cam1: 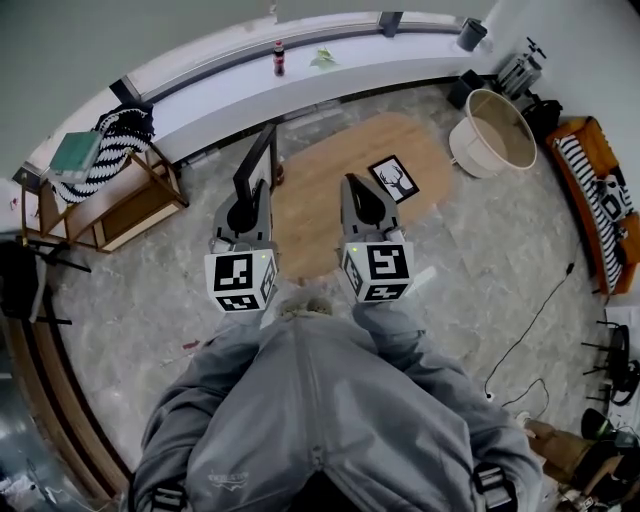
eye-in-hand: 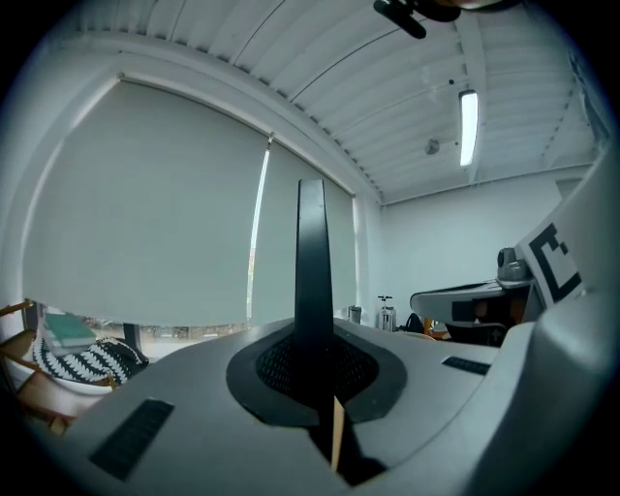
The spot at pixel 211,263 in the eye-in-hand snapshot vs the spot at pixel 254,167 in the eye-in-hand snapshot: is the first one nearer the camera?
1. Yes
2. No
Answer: 1
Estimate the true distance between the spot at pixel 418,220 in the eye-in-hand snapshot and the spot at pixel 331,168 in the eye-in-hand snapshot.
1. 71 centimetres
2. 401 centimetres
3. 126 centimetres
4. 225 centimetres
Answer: 4
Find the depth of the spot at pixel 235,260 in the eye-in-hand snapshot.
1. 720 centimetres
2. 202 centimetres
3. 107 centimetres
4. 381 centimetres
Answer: 3
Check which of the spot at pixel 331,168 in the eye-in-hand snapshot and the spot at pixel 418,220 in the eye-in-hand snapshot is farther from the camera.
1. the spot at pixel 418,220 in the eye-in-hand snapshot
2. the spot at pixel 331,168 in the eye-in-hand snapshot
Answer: 1
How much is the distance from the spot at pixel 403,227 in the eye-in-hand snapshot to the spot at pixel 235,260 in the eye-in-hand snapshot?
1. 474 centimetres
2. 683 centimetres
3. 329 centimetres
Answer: 3
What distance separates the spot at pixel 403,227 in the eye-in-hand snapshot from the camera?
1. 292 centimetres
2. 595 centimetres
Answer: 1
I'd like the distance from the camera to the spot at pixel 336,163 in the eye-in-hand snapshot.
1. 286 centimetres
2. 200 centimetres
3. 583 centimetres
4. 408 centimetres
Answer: 2
